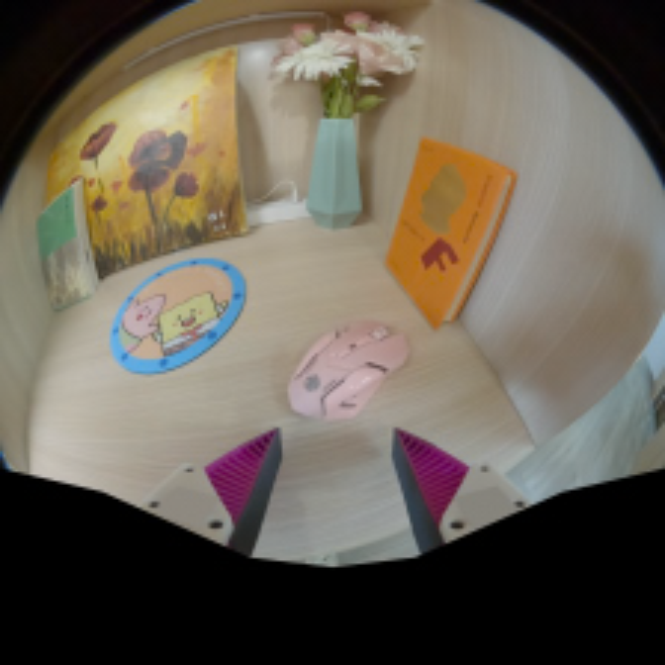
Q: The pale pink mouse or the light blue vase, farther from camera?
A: The light blue vase, I'd say.
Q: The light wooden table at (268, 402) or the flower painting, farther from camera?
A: The flower painting, I'd say.
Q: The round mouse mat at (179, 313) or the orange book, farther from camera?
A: The round mouse mat, I'd say.
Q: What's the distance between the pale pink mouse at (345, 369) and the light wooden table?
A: Best guess: 0.077 m.
